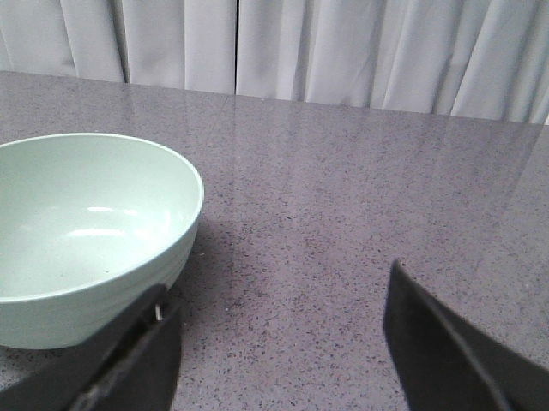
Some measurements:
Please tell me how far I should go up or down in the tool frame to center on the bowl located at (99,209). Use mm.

down by 81 mm

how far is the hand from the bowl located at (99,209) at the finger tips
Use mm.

328 mm

